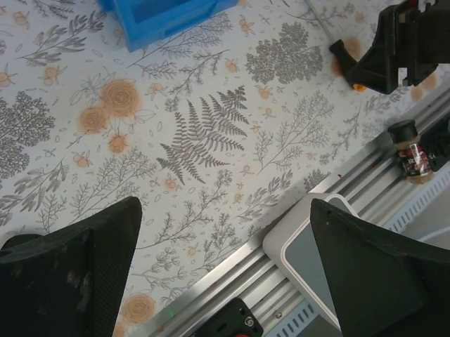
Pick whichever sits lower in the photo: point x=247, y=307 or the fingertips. Point x=247, y=307
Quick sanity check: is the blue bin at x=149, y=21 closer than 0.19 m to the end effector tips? No
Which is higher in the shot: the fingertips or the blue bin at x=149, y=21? The blue bin at x=149, y=21
